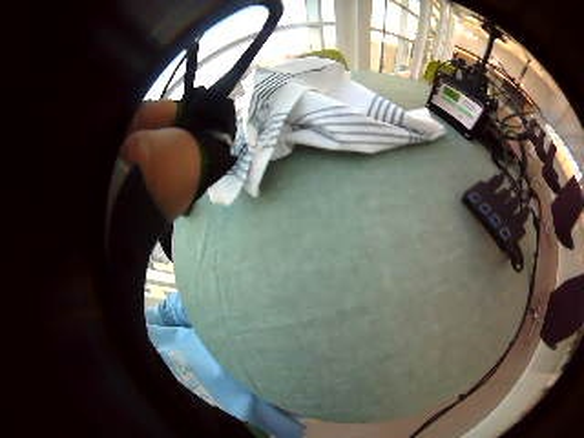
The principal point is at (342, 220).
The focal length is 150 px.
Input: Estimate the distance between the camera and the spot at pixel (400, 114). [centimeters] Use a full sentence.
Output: The picture puts the spot at pixel (400, 114) at a depth of 16.1 centimeters.
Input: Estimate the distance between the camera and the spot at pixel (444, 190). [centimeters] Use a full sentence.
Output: The picture puts the spot at pixel (444, 190) at a depth of 16.4 centimeters.
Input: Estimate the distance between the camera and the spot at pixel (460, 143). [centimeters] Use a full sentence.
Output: The picture puts the spot at pixel (460, 143) at a depth of 20.0 centimeters.
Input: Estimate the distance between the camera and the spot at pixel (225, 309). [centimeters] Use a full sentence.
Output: The picture puts the spot at pixel (225, 309) at a depth of 13.2 centimeters.
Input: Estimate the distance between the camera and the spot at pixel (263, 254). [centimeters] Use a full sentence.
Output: The picture puts the spot at pixel (263, 254) at a depth of 15.6 centimeters.
